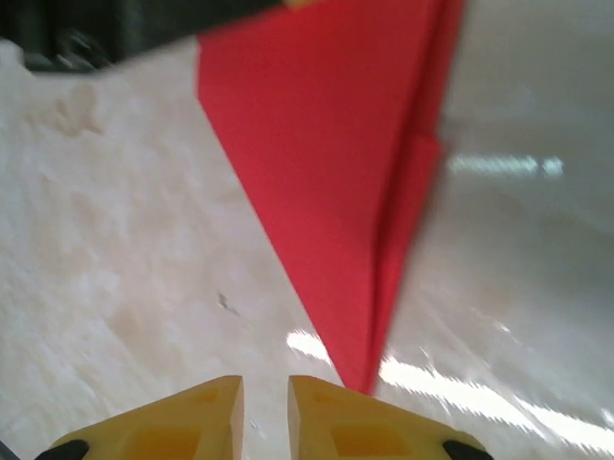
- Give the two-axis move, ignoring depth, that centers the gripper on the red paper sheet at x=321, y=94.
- right by 0.018 m and up by 0.053 m
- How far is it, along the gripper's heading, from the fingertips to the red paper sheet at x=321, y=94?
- 0.072 m
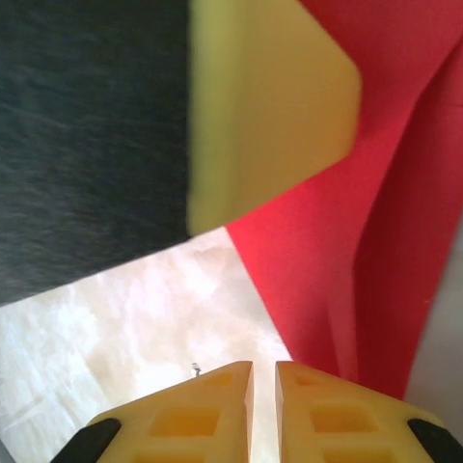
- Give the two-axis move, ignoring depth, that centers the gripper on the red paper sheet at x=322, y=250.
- right by 0.014 m and up by 0.030 m
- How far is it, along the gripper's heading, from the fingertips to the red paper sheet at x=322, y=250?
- 0.012 m
